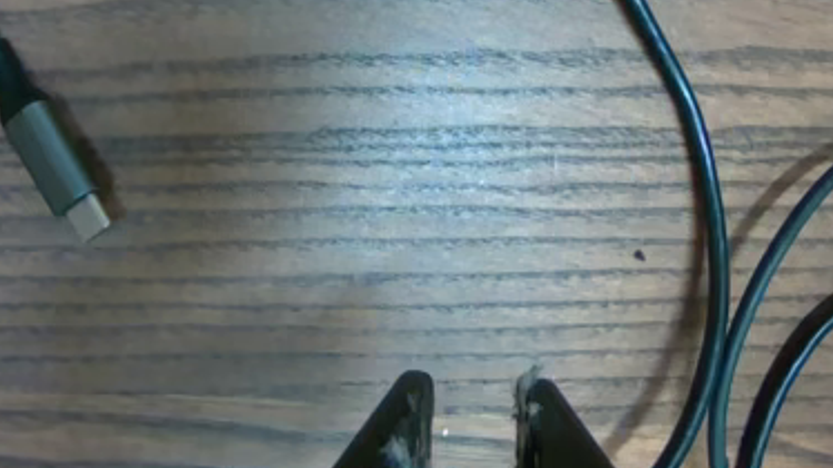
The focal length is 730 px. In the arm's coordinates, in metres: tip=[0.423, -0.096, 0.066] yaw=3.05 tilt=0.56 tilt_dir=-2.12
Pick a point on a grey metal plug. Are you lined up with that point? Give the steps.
Grey metal plug: at (63, 177)
Where the gripper would land: (394, 315)
Error right in the picture ≈ -0.066 m
Error up in the picture ≈ 0.030 m
Picture right, in the arm's axes = (cos(yaw), sin(yaw)) = (cos(3.05), sin(3.05)) = (-0.996, 0.091)
Picture up, in the arm's axes = (-sin(yaw), cos(yaw)) = (-0.091, -0.996)
Move = error right × picture right + error up × picture up = -0.066 × (-0.996, 0.091) + 0.030 × (-0.091, -0.996) = (0.063, -0.036) m
Goal = tip + move = (0.423, -0.096) + (0.063, -0.036) = (0.486, -0.132) m
Length of the move = √(0.063² + (-0.036)²) = 0.073 m
Lined up (within 0.02 m)? 0.073 ≥ 0.02, so no
